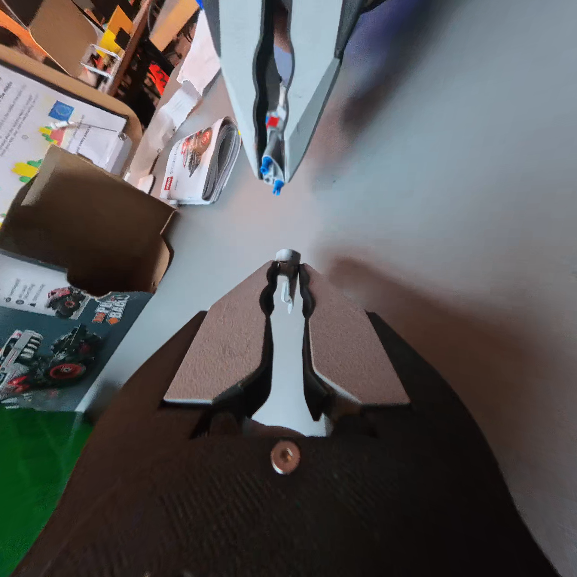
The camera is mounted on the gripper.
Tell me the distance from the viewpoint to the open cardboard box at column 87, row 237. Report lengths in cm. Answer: 32
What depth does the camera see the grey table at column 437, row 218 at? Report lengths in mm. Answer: 138
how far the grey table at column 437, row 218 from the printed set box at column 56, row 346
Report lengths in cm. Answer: 41
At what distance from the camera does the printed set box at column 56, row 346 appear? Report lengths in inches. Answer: 11
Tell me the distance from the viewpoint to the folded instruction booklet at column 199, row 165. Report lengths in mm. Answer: 299
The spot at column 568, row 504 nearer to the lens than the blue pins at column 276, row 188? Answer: Yes
